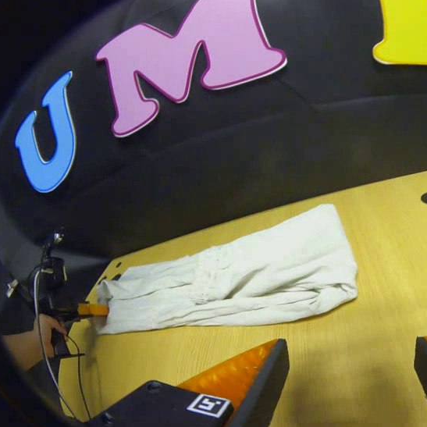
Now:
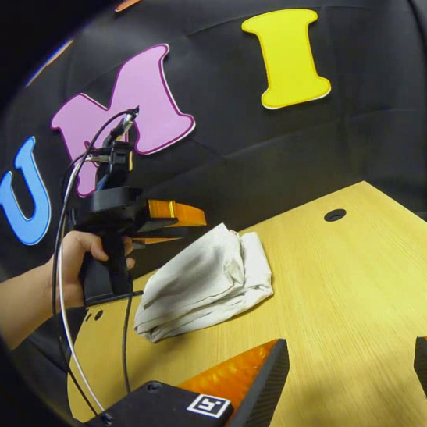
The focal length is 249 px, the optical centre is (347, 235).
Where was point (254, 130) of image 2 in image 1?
[356, 84]
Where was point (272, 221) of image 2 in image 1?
[352, 193]
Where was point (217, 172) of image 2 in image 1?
[300, 125]
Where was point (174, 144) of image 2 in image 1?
[255, 80]
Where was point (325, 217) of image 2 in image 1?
[423, 198]
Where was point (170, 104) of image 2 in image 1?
[259, 37]
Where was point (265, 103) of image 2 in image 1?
[376, 55]
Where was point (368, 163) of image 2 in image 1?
out of view
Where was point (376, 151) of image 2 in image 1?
out of view
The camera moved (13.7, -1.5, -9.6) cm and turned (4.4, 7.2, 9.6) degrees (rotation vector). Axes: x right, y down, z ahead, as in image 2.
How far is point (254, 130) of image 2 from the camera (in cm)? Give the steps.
Match in image 1: (356, 84)
Lens distortion: too large to triangulate
Depth by eye ≈ 52.3 cm
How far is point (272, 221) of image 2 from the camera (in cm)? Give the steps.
Match in image 1: (352, 193)
Lens distortion: too large to triangulate
Depth by eye ≈ 68.4 cm
